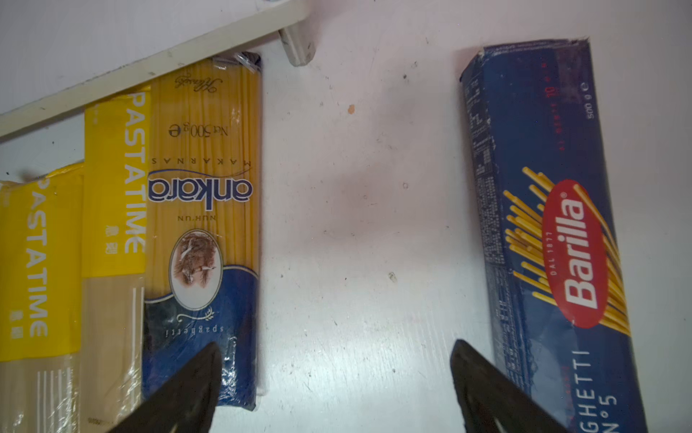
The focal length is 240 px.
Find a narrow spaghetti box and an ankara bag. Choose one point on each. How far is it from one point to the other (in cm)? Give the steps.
Narrow spaghetti box: at (542, 224), depth ≈ 15.2 cm
Ankara bag: at (202, 224), depth ≈ 18.8 cm
Offset across the image ≈ 23.3 cm
Depth offset = 18.8 - 15.2 = 3.6 cm
Straight-line distance = √(offset across the image² + depth offset²) = √(23.3² + 3.6²) = 23.6 cm
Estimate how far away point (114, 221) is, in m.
0.197
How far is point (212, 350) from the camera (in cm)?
8.8
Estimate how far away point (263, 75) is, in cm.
22.0
